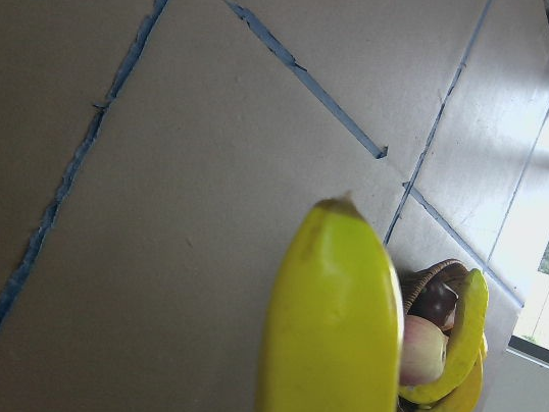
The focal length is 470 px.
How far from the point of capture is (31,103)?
24.6cm

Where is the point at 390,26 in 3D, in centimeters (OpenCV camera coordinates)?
(11.4, -17.8, 46.9)

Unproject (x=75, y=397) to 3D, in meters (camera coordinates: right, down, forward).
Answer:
(-0.132, 0.127, 0.312)

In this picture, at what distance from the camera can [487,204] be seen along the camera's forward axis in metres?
0.805

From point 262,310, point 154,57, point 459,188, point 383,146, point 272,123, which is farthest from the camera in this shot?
point 459,188

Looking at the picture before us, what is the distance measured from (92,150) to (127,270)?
87 mm

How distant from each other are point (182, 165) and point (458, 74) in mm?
428

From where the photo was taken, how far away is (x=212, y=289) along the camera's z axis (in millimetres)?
381

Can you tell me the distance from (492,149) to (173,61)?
610mm

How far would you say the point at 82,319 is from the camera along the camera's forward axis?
0.302m

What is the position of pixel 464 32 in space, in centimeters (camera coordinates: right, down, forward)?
(23.4, -21.5, 58.9)

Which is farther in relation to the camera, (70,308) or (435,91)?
(435,91)

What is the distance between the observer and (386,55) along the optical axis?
47.6 centimetres

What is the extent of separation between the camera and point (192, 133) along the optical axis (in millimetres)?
328

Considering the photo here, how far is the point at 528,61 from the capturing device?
0.777m

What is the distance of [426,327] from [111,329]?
1.299ft

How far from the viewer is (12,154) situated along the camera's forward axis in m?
0.246

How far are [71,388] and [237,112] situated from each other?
221mm

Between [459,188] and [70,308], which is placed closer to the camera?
[70,308]

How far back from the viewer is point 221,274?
1.264ft

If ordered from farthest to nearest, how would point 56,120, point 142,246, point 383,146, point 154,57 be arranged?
point 383,146 > point 142,246 > point 154,57 > point 56,120

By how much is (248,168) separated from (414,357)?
332mm

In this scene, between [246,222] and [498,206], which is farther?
[498,206]
